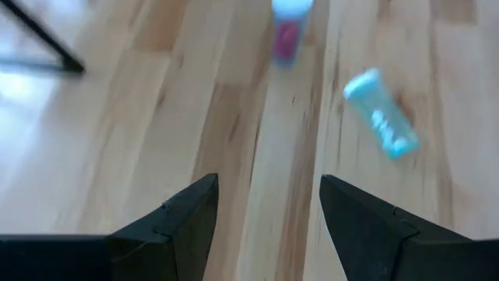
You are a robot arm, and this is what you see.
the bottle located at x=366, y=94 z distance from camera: 18.7 centimetres
